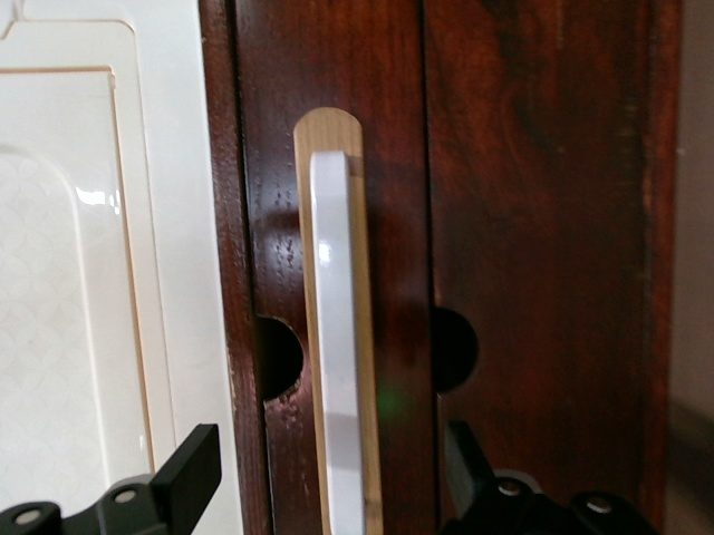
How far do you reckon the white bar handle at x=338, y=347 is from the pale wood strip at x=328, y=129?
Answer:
92 millimeters
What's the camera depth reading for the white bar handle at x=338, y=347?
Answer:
167 millimeters
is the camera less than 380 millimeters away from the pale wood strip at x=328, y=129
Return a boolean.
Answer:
true
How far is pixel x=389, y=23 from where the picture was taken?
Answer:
182 millimeters
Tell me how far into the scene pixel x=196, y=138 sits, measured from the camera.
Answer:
189 millimeters
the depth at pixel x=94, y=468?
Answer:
210 millimeters
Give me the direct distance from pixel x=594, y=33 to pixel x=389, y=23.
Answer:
87 millimeters
